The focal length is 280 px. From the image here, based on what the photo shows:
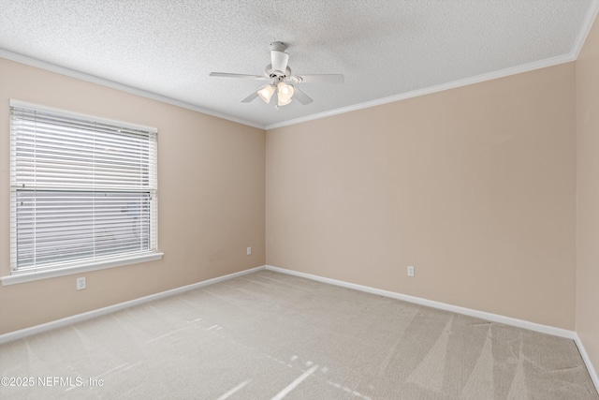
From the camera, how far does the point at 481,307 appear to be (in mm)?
2902

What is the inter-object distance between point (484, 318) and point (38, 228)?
439cm

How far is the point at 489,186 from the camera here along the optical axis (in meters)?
2.86

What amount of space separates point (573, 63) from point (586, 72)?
395 mm

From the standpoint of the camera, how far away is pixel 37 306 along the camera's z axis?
2.59 meters

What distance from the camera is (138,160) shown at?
3352mm

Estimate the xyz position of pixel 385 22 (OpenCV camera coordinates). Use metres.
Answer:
(0.61, -1.27, 2.03)

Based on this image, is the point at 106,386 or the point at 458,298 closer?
the point at 106,386

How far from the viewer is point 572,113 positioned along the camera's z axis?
2461mm

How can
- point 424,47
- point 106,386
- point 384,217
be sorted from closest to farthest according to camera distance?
point 106,386, point 424,47, point 384,217

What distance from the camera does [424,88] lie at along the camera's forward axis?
323 cm

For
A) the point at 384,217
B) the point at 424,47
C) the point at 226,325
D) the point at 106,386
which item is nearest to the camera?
the point at 106,386

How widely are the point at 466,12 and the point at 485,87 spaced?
1.22 m

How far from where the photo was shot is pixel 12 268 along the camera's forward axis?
2480 millimetres

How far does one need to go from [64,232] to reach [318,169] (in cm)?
308

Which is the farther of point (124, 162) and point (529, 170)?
point (124, 162)

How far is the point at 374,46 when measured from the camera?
2336mm

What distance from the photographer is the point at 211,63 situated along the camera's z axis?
2.62 m

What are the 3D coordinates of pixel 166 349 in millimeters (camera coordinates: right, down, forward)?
(-1091, 1225, 2318)

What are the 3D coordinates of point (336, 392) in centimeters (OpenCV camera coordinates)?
(24, 124, 182)

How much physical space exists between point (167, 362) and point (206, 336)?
17.3 inches

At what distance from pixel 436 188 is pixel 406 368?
1920 mm
